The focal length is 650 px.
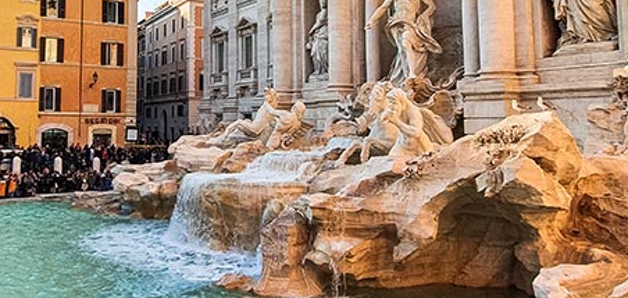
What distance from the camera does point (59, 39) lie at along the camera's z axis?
29549mm

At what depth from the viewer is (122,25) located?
31553 millimetres

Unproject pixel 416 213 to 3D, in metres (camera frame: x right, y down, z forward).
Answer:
(1.29, 0.82, 9.13)

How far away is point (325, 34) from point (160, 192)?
7.13 m

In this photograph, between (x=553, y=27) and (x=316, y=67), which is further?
(x=316, y=67)

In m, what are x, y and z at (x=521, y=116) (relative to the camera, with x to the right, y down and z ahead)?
(2.83, -0.50, 9.66)

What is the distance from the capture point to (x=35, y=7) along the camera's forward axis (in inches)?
1121

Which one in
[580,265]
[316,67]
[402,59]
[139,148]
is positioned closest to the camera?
[580,265]

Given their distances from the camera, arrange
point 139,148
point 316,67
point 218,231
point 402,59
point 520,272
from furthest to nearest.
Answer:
point 139,148, point 316,67, point 402,59, point 218,231, point 520,272

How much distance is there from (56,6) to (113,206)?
1629 cm

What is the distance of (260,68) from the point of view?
22.6 m

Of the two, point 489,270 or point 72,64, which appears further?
point 72,64

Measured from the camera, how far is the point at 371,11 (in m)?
17.6

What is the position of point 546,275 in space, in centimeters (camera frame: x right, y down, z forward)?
(252, 136, 795)

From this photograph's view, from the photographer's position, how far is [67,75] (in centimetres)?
2977

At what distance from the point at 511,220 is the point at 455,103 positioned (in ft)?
20.7

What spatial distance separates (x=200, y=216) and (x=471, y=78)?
6.56 m

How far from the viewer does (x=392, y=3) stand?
16982 millimetres

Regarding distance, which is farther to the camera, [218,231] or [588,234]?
[218,231]

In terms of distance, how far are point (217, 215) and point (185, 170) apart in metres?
4.12

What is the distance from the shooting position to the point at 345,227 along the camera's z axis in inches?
368

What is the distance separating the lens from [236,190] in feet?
38.5

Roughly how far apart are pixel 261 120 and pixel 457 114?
476 centimetres
